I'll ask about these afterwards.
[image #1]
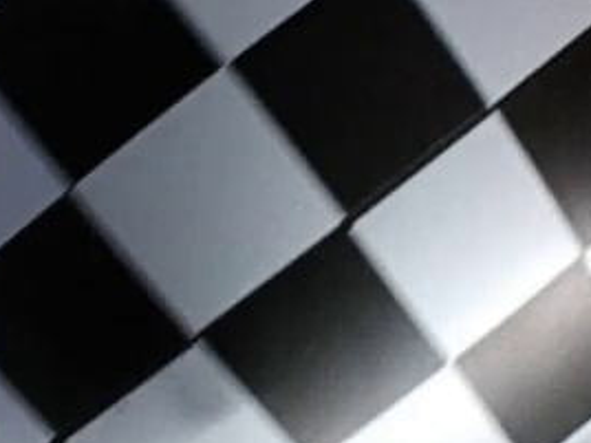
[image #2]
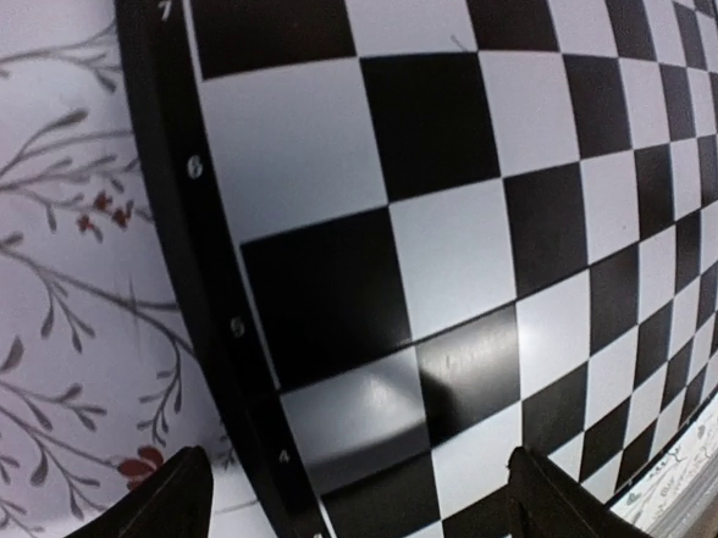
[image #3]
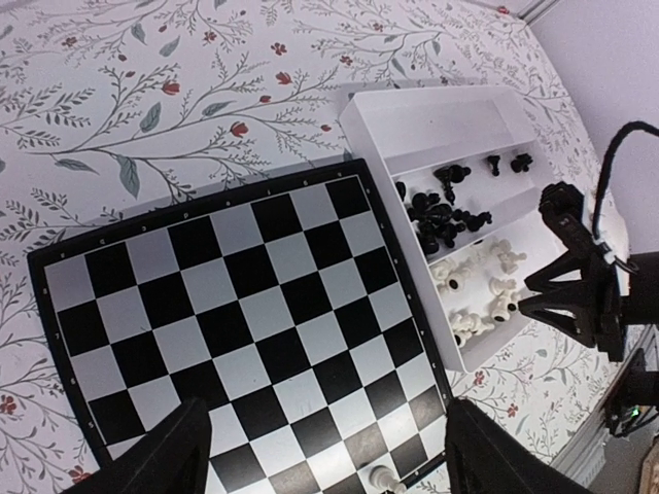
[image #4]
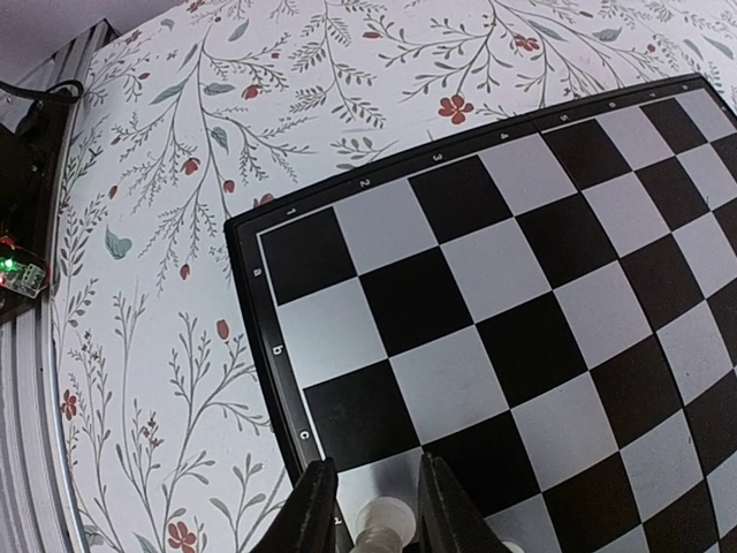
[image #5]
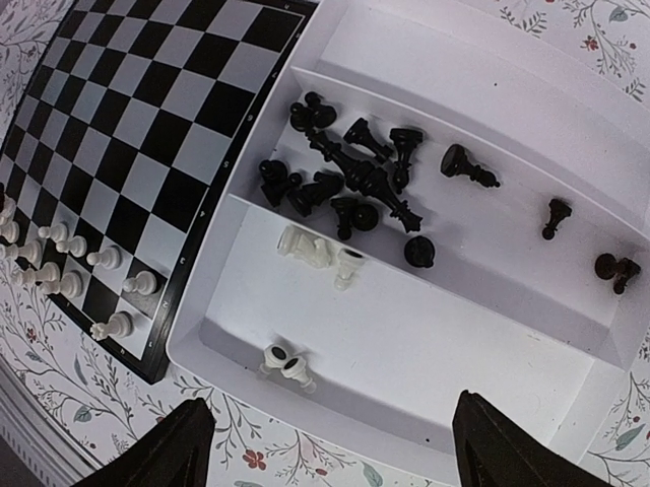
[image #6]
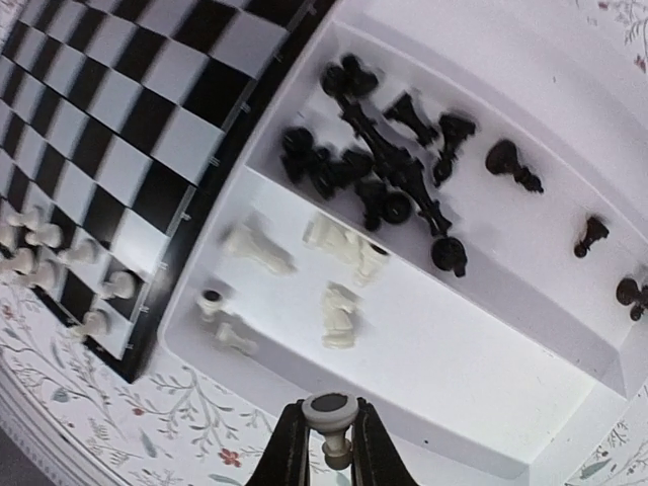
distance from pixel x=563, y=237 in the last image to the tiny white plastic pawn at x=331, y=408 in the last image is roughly 16.4cm
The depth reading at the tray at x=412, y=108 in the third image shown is 35.5cm.
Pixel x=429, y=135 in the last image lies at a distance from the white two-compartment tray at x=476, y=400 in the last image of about 15.7cm.
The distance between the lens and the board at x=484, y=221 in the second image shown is 9.6cm.
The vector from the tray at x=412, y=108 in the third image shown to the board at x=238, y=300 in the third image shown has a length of 26.9cm.
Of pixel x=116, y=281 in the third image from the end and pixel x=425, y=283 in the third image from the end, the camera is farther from pixel x=116, y=281 in the third image from the end.
